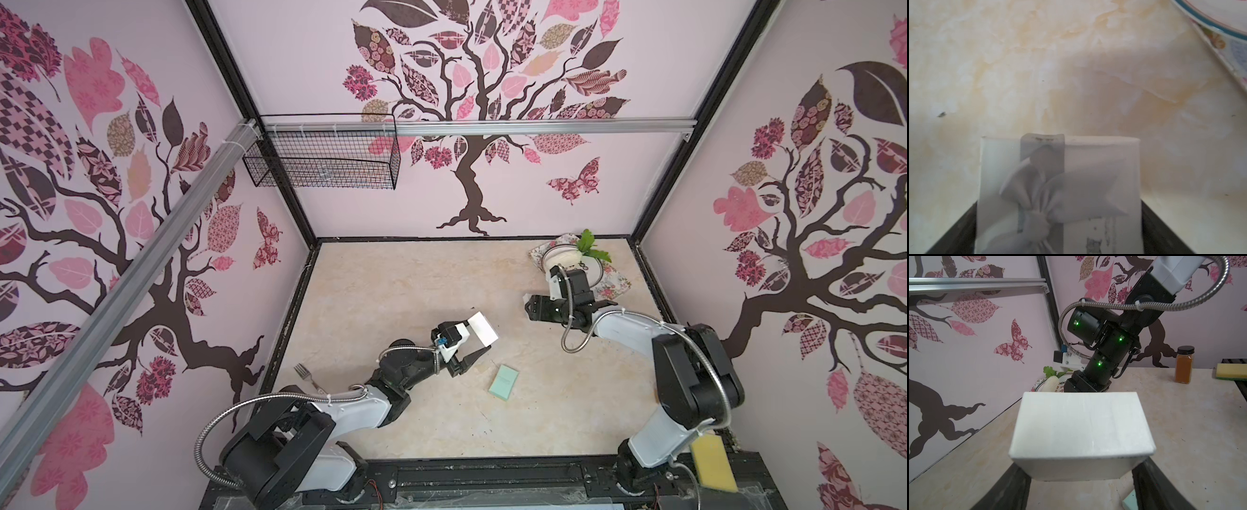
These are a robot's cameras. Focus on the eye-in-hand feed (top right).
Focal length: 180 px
Operator: how far till the fingertips are even with the plate located at (1235, 9)
In millimeters, please. Number only.
Robot: 84
Operator: According to the camera on the gripper, do we move up or down to point at the plate located at (1235, 9)?
Robot: up
Operator: how far left or right do the fingers have to go to be in line with the plate located at (1235, 9)
In millimeters, please. Number only. Count right as positive.
Robot: 130
